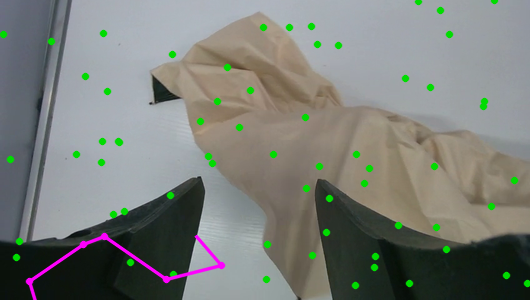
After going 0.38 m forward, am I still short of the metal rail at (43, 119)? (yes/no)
No
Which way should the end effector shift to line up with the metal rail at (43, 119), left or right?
Left
